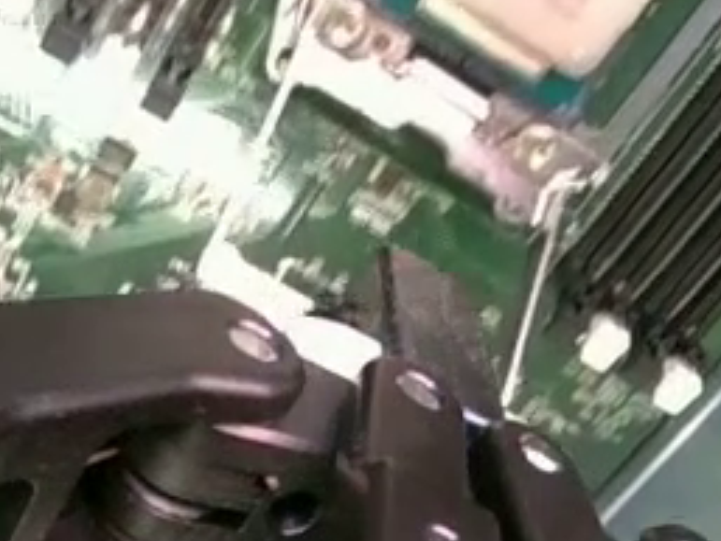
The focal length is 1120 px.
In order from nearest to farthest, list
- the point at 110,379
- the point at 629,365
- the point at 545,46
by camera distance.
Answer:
the point at 110,379
the point at 545,46
the point at 629,365

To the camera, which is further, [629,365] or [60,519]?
[629,365]

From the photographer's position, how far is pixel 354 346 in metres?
0.142

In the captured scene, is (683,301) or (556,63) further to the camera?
(683,301)

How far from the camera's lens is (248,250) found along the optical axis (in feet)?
0.799

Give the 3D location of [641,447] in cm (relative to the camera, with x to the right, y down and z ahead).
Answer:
(6.7, 4.3, 26.7)

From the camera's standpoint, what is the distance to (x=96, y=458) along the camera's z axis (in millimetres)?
108

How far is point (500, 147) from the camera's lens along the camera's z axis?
0.226m

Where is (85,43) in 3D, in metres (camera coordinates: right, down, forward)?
(-0.050, -0.041, 0.207)

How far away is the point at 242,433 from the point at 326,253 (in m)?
0.138

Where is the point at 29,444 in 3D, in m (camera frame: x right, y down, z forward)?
(-0.027, 0.014, 0.088)

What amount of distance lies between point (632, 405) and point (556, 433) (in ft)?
0.062

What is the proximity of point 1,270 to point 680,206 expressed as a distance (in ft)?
0.479

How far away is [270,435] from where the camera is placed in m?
0.109

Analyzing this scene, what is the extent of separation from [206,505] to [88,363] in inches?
0.87

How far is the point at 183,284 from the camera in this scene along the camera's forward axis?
246mm

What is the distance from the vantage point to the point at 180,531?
0.353 feet

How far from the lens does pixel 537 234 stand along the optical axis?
244mm

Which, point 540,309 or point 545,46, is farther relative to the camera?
point 540,309

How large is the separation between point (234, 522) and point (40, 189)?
0.143 m

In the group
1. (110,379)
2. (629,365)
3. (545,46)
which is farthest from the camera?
(629,365)

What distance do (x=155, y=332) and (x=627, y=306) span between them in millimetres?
156

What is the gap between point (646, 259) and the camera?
0.243m
